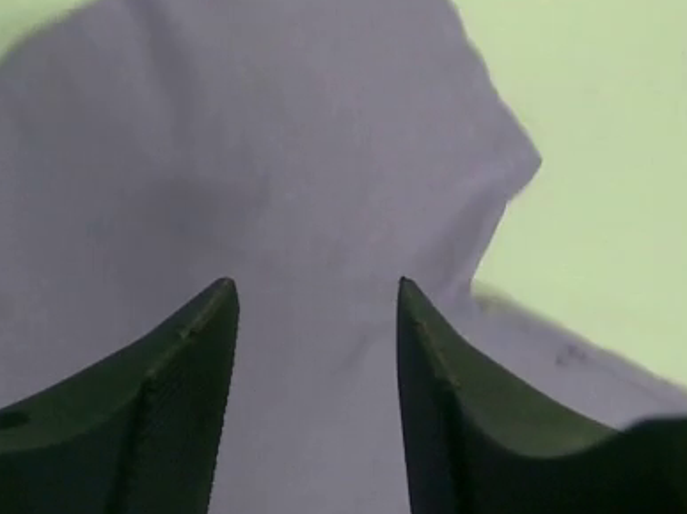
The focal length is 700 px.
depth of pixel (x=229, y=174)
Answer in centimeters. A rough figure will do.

28 cm

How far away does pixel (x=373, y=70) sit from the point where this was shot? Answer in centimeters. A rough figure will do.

30 cm

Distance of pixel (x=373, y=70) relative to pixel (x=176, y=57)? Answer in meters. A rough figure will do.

0.09 m

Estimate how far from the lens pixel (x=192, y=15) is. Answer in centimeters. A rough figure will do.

25 cm

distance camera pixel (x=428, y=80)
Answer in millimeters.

315 mm

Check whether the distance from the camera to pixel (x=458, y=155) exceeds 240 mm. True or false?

True

